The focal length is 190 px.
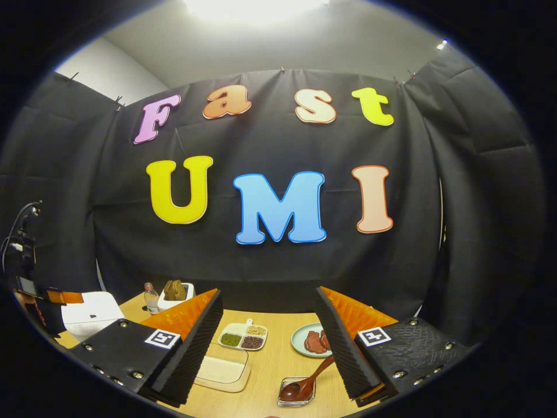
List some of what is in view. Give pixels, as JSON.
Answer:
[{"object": "small clear holder", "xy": [295, 398]}, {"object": "wooden spoon", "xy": [309, 380]}]

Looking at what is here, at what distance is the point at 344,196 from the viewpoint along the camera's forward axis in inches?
28.40

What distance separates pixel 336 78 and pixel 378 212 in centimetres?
89.9

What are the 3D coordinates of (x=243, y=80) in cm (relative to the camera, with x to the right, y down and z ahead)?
(-18.3, -82.8, 80.1)

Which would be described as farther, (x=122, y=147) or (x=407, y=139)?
(x=407, y=139)

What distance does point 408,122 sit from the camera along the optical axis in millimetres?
733

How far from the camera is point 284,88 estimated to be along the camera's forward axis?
792 mm

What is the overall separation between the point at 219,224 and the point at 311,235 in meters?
0.375

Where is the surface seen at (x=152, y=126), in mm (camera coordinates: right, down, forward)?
(-630, -481, 695)

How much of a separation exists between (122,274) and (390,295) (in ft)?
4.273

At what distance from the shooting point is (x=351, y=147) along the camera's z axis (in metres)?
0.741

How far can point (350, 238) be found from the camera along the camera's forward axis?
2.310ft

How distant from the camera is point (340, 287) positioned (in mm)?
688

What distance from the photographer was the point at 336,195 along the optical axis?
0.723 meters

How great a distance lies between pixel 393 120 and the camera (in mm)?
749

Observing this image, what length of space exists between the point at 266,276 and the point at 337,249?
31.4 cm
